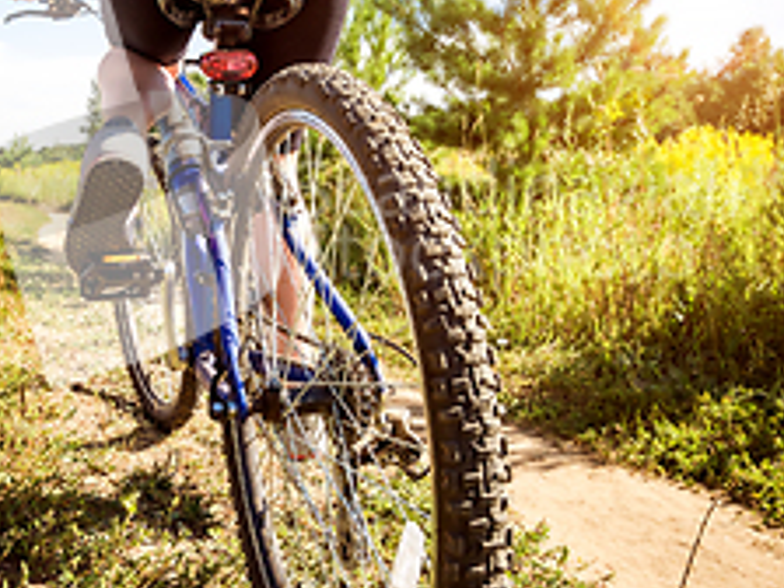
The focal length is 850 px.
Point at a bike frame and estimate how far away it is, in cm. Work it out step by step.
Position in the image: (218, 274)
Opposite edges: (183, 75), (250, 411)
Span in pixels = √((250 - 183)² + (411 - 75)²) = 343 px
Physical span ≈ 54.7 cm
Distance = focal length · physical span / span in pixels = 850 · 54.7 / 343 = 135.6 cm
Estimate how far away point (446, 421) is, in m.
0.865
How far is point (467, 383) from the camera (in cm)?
86.9
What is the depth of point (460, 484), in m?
0.853
